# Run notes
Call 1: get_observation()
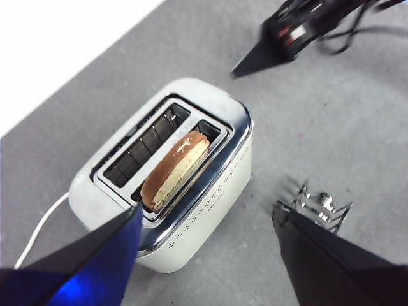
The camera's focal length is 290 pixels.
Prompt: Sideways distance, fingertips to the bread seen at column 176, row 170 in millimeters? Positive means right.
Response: -36

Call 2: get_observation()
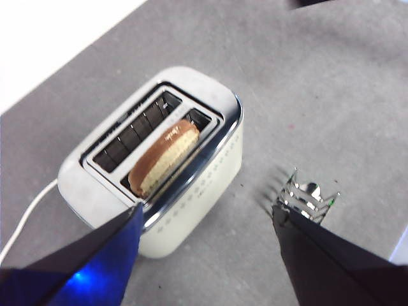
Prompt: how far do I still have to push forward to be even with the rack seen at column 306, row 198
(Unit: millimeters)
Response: 329

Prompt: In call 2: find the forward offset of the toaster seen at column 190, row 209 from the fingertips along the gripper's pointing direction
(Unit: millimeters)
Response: 237

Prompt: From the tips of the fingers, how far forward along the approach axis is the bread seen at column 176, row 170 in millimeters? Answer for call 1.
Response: 177

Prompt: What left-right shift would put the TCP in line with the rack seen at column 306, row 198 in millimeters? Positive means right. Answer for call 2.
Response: 170

